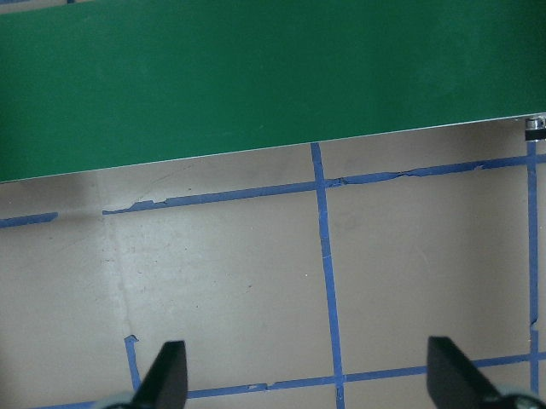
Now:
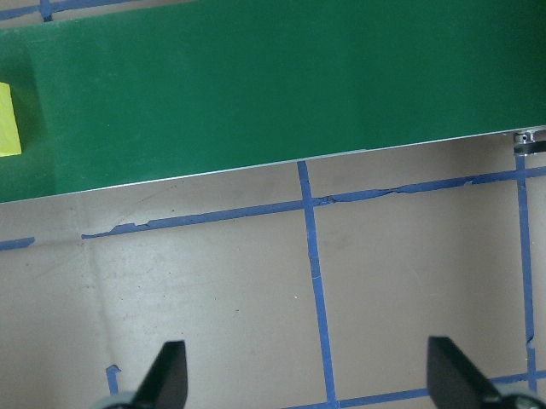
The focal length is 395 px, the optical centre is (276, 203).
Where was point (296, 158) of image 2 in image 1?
[310, 140]
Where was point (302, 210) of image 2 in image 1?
[314, 191]
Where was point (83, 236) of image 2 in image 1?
[103, 212]
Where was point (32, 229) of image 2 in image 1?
[56, 205]
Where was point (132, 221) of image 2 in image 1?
[151, 199]
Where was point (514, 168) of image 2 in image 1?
[525, 153]
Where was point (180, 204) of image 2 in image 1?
[196, 183]
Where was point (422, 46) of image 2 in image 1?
[438, 30]
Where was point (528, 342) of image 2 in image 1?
[532, 324]
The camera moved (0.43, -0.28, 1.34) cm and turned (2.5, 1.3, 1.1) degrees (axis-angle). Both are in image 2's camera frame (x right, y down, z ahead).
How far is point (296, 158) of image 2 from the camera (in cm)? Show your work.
In image 1: (310, 140)
Lens distortion: small
Corrected for the turn = (310, 140) rotated by (-2.5, -1.3, -1.1) degrees = (300, 157)
Disparity in x = 300 - 296 = 4 px, too small to triangulate
Estimated depth: about 36.0 cm
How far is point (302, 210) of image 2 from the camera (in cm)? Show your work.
In image 1: (314, 191)
Lens distortion: small
Corrected for the turn = (314, 191) rotated by (-2.5, -1.3, -1.1) degrees = (305, 208)
Disparity in x = 305 - 302 = 3 px, too small to triangulate
Estimated depth: about 43.9 cm
